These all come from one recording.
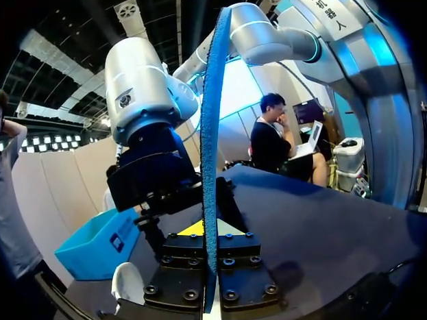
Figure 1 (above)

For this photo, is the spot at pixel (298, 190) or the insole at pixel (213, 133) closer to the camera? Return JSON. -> {"answer": "insole at pixel (213, 133)"}
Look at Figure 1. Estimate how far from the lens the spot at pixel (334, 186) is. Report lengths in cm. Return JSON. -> {"answer_cm": 125.2}
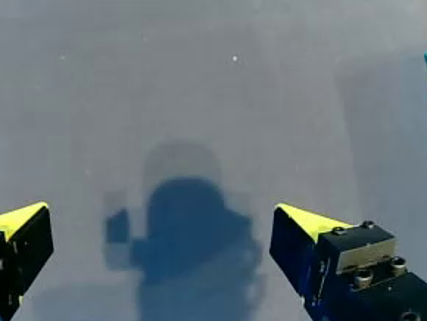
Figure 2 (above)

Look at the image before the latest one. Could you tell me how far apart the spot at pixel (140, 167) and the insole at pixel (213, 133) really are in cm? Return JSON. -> {"answer_cm": 5.9}
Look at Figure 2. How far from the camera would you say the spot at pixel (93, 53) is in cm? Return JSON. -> {"answer_cm": 26.6}
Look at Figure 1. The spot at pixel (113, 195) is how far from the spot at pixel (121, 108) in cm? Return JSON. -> {"answer_cm": 9.8}
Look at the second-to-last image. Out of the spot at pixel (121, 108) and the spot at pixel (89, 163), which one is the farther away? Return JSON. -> {"answer": "spot at pixel (89, 163)"}
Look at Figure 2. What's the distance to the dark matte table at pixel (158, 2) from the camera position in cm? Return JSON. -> {"answer_cm": 27.3}
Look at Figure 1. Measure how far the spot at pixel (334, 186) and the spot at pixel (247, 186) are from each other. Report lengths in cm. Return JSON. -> {"answer_cm": 145.5}
